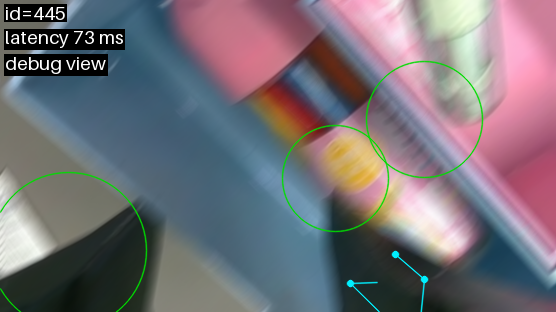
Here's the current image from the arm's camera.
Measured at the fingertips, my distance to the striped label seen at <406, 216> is 0.055 metres.
